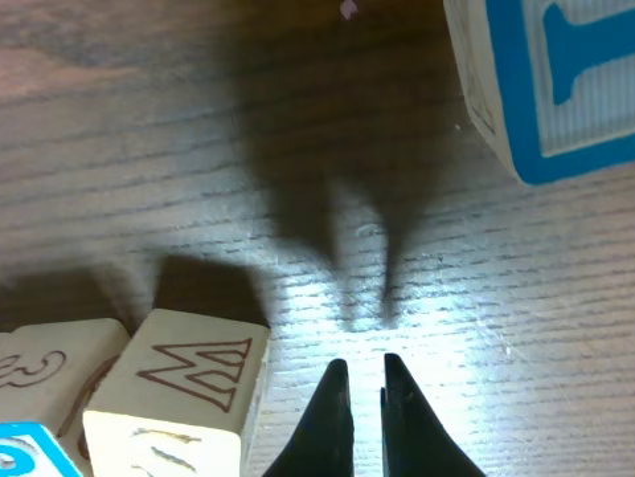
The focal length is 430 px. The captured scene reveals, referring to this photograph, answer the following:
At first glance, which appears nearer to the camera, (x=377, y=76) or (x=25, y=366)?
(x=377, y=76)

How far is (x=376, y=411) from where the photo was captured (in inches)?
4.66

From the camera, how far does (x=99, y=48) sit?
8.0cm

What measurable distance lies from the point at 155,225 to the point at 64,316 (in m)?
0.04

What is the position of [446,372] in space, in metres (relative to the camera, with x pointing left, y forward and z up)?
(-0.034, 0.109, -0.035)

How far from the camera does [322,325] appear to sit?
10.5cm

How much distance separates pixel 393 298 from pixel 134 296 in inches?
2.46

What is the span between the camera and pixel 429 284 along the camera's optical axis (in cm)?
9.6

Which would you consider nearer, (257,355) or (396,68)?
(396,68)

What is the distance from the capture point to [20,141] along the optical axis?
9.1 centimetres

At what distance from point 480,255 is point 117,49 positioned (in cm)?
8.1

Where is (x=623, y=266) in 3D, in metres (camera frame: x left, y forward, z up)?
(-0.067, 0.088, -0.006)

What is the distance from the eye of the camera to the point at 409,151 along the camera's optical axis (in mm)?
82

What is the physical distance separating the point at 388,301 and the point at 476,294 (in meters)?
0.02

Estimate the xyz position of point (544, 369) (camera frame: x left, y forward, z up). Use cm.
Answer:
(-5.8, 10.4, -3.3)

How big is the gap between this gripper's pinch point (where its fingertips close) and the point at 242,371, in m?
0.03

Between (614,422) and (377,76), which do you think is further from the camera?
(614,422)

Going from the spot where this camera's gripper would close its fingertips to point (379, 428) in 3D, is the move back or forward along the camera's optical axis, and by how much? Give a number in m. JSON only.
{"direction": "forward", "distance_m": 0.028}

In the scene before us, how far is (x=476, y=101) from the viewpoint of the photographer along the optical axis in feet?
0.20

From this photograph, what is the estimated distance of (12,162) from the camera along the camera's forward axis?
9.4cm

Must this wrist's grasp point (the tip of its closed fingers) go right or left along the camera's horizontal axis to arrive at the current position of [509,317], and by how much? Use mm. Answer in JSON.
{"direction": "right", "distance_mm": 38}

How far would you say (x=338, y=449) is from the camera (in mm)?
68

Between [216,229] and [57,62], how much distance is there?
0.137ft

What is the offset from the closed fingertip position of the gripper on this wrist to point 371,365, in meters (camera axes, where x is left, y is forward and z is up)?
(-0.006, 0.016, 0.002)
